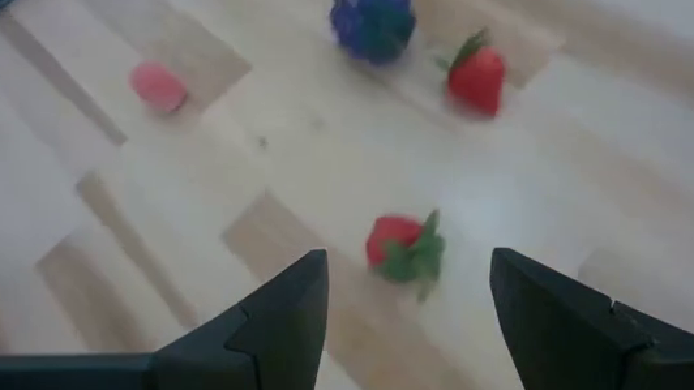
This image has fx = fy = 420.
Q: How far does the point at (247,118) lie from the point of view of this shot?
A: About 26.8 cm.
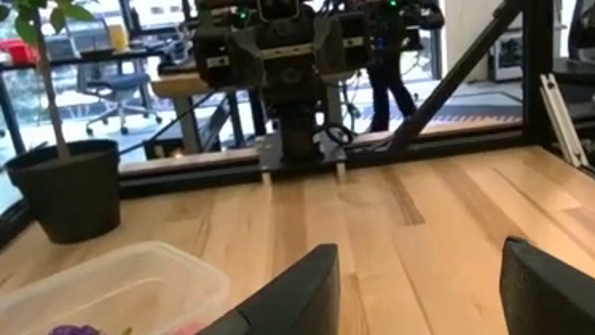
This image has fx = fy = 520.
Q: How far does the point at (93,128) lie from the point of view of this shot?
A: About 391.6 cm.
